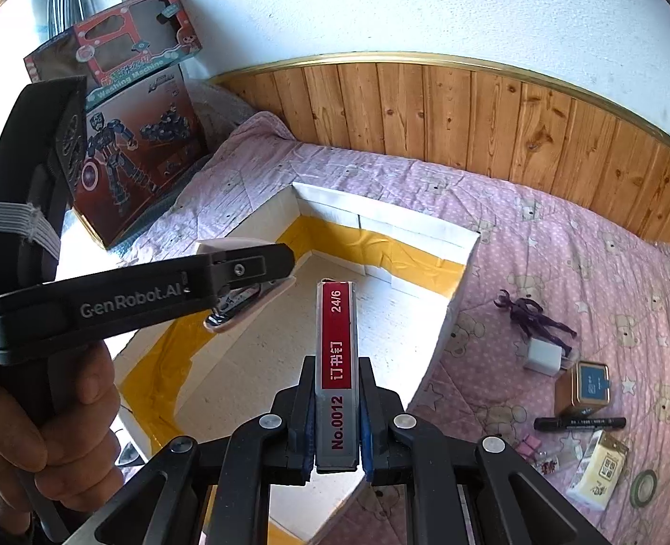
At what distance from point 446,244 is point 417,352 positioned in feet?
0.392

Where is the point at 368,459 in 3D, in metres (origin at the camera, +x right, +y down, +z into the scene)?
(0.010, 0.052, 0.070)

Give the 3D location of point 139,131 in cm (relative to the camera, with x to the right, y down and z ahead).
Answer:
(-50.4, -37.5, 56.9)

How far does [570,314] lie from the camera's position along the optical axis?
11.29 inches

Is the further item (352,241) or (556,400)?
(352,241)

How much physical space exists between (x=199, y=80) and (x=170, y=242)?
0.513 m

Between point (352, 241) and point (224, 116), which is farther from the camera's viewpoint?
point (224, 116)

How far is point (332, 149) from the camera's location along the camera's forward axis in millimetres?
650

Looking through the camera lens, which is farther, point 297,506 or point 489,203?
point 489,203

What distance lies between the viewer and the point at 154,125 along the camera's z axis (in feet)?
1.986

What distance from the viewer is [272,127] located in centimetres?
68.5

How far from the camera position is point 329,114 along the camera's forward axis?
60.8 centimetres

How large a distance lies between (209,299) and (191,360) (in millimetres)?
261

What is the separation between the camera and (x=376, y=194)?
50.4 cm

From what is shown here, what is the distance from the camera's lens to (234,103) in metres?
0.674

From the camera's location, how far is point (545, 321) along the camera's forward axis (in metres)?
0.281

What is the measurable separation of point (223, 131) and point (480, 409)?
2.822ft
